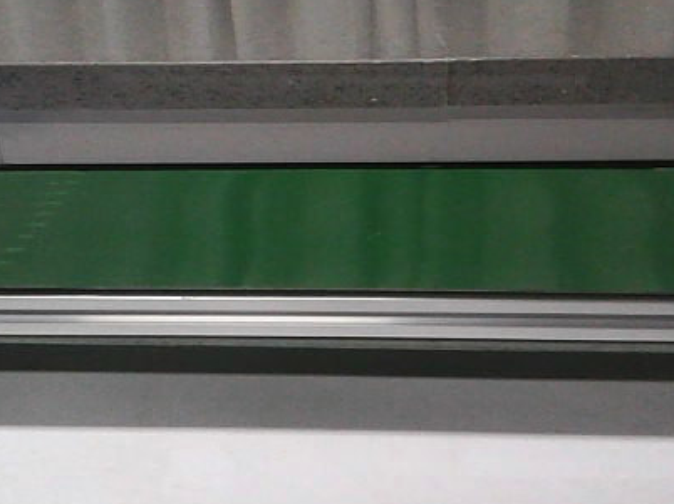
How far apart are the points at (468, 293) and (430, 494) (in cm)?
8.5
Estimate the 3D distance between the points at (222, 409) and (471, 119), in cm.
37.7
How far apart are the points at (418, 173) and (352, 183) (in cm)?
3.9
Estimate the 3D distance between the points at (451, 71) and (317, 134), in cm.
12.3
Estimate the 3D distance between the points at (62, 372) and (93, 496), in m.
0.10
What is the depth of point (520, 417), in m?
0.38
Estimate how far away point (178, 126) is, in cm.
68.9
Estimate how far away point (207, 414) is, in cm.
39.0
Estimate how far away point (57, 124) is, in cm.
69.1
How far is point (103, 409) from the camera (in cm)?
39.3
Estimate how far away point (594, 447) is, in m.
0.36
